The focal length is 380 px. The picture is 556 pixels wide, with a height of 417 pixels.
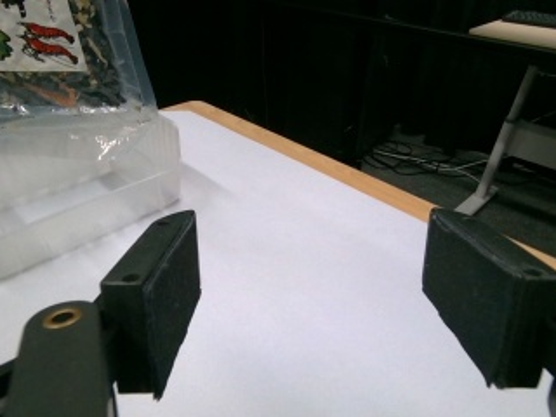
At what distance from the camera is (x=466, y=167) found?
191.8 centimetres

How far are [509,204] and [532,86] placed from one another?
1.793 ft

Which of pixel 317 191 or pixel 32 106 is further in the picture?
pixel 317 191

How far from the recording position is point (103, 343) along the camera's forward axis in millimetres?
59

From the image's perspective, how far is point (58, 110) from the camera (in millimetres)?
338

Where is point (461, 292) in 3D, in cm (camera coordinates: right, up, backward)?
(4.1, -1.9, -8.4)

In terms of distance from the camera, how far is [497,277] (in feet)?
0.236

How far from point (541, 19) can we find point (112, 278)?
1534 mm

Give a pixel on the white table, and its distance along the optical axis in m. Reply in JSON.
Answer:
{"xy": [329, 259], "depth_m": 0.385}

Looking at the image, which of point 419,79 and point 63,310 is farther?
point 419,79

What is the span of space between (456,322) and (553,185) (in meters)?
2.170

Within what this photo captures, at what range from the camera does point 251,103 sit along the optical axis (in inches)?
66.93

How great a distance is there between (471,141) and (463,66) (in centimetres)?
39.8

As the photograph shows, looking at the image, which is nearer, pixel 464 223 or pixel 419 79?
pixel 464 223

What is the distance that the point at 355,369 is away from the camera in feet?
0.940

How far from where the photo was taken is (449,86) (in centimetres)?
193.3

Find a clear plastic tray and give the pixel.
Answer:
[44,204]

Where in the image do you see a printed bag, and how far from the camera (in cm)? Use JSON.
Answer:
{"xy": [26, 56], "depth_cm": 31.1}

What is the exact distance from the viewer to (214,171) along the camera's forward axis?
1.714 ft

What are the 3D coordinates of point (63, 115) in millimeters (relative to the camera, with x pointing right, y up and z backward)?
(-194, 84, -341)
